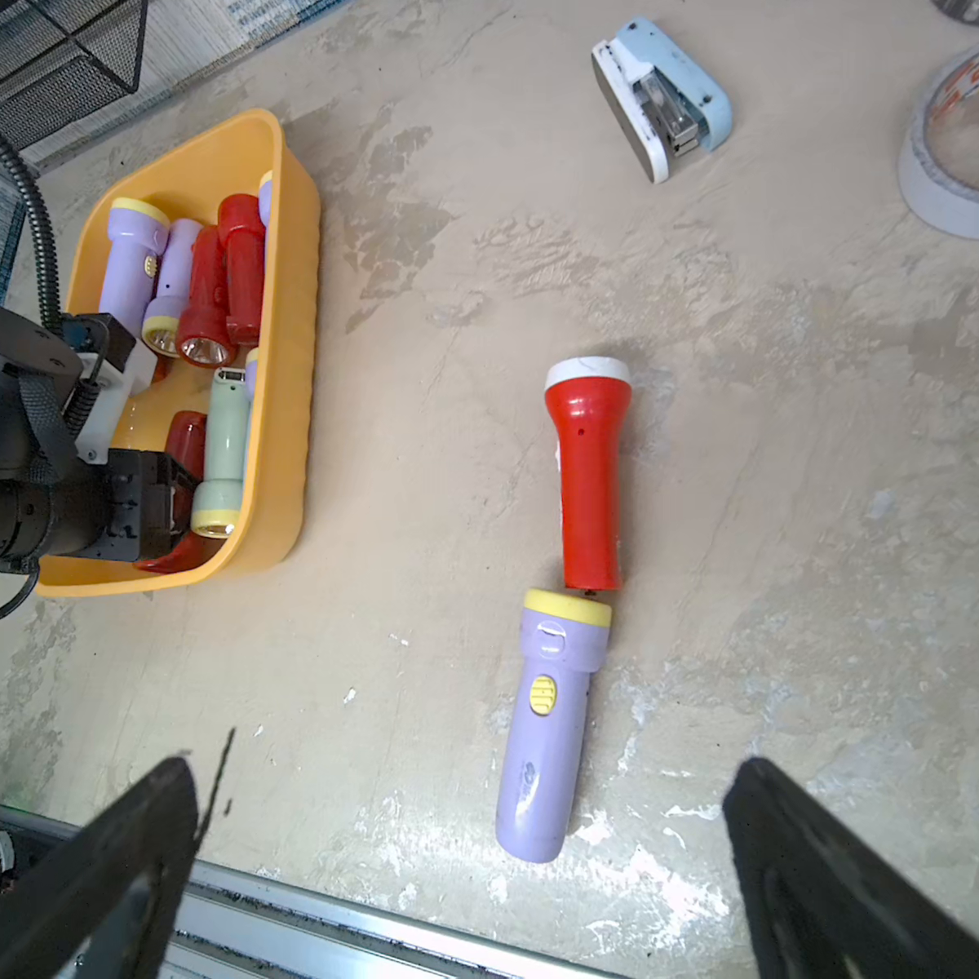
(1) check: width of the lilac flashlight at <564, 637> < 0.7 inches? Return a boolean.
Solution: false
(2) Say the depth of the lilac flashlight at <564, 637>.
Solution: approximately 10.7 inches
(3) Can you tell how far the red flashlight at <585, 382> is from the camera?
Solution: approximately 11.5 inches
